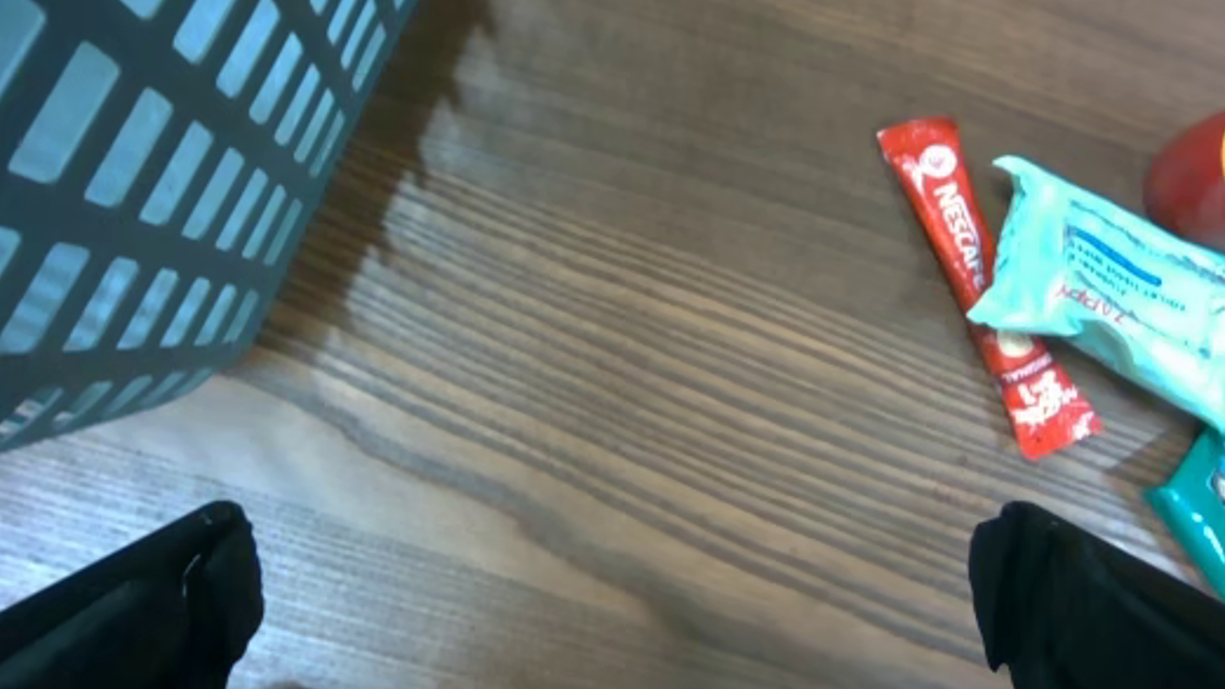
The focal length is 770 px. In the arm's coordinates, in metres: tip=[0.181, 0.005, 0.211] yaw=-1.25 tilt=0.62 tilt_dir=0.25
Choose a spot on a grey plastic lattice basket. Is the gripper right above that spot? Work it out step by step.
Grey plastic lattice basket: at (85, 106)
Where the gripper would land: (596, 438)
Offset right in the image ~ -0.106 m
Offset up in the image ~ 0.074 m
Image right, in the arm's axes = (cos(yaw), sin(yaw)) = (cos(-1.25), sin(-1.25)) = (0.315, -0.949)
Image up, in the arm's axes = (-sin(yaw), cos(yaw)) = (0.949, 0.315)
Move = offset right * image right + offset up * image up = -0.106 * (0.315, -0.949) + 0.074 * (0.949, 0.315) = (0.037, 0.124) m
New position = tip + move = (0.181, 0.005) + (0.037, 0.124) = (0.218, 0.129) m
Distance to move = sqrt(0.037**2 + 0.124**2) = 0.129 m
Lined up (within 0.02 m)? 0.129 >= 0.02, so no
